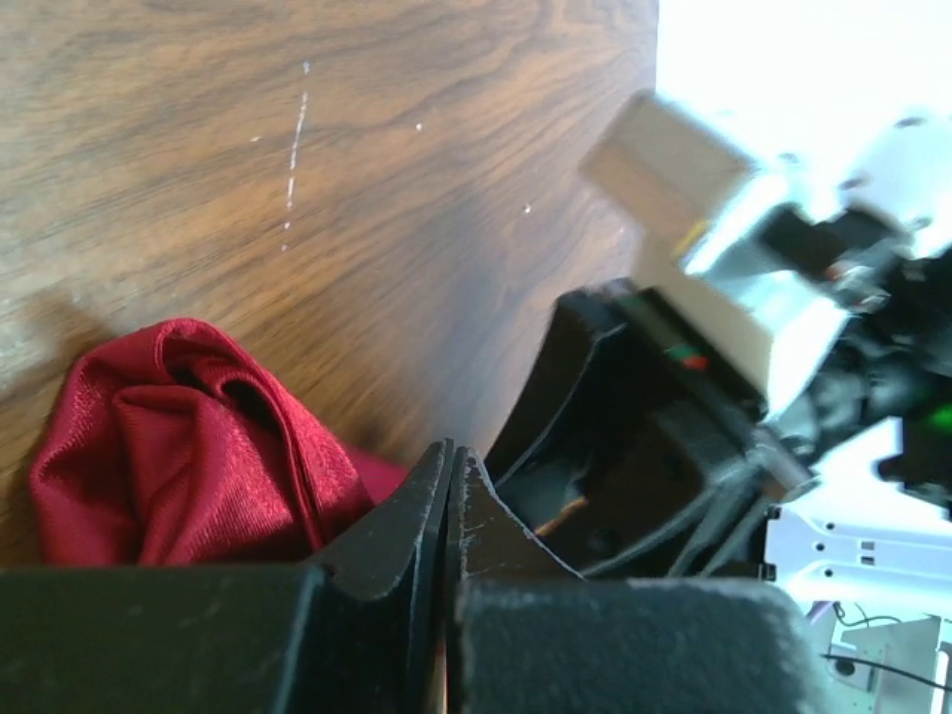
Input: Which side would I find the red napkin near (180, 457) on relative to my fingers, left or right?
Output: Left, no doubt.
